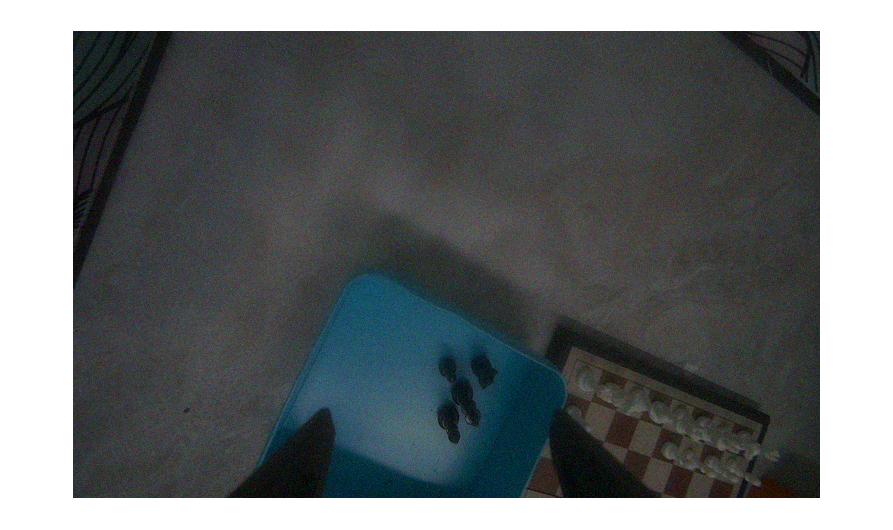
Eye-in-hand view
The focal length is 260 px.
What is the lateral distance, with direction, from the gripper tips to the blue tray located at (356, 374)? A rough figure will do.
Left: 72 millimetres.
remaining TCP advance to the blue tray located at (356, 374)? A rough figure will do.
107 millimetres.
